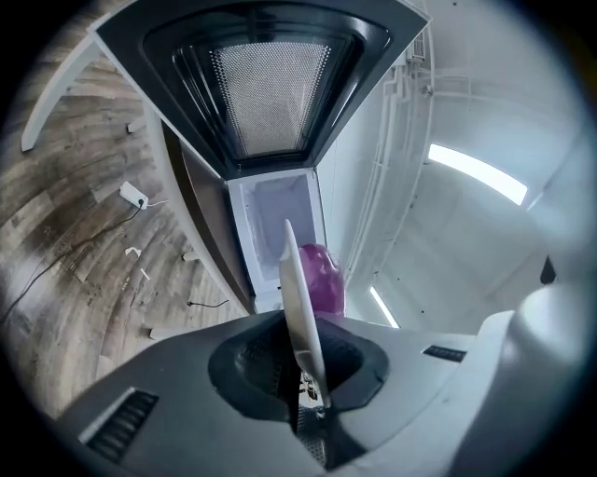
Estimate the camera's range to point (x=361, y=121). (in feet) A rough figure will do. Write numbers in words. Six feet.
